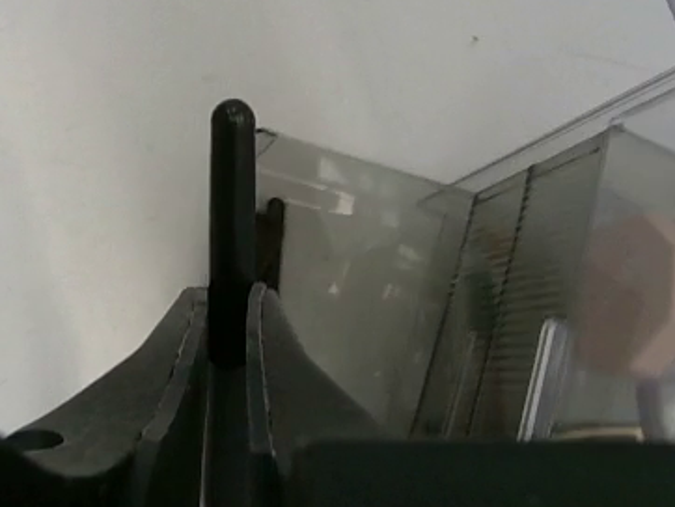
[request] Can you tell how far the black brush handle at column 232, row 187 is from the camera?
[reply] 0.134 m
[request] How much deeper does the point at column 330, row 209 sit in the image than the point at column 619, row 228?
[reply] 0.128 m
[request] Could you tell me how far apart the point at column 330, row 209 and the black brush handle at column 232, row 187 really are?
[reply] 0.288 m
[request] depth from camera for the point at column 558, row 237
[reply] 0.303 m
